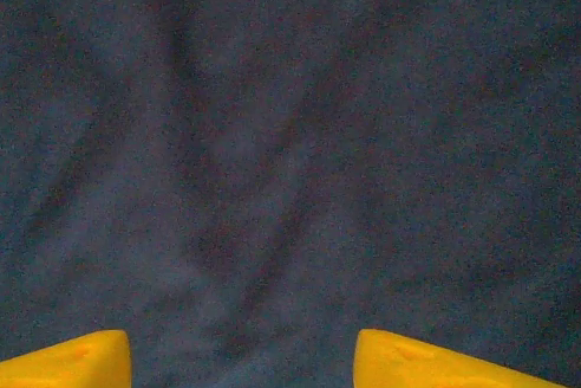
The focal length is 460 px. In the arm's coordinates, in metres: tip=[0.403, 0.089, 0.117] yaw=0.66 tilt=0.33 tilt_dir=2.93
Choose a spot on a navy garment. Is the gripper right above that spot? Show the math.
Navy garment: at (248, 131)
Spot straight below the gripper: (293, 217)
Offset right in the picture ≈ -0.019 m
Offset up in the picture ≈ 0.035 m
Picture right, in the arm's axes = (cos(yaw), sin(yaw)) = (cos(0.66), sin(0.66)) = (0.790, 0.613)
Picture up, in the arm's axes = (-sin(yaw), cos(yaw)) = (-0.613, 0.790)
Move = offset right * picture right + offset up * picture up = -0.019 * (0.790, 0.613) + 0.035 * (-0.613, 0.790) = (-0.036, 0.016) m
Goal = tip + move = (0.403, 0.089) + (-0.036, 0.016) = (0.367, 0.105) m
Length of the move = sqrt((-0.036)^2 + 0.016^2) = 0.039 m
Lined up (within 0.02 m)? 0.039 >= 0.02, so no
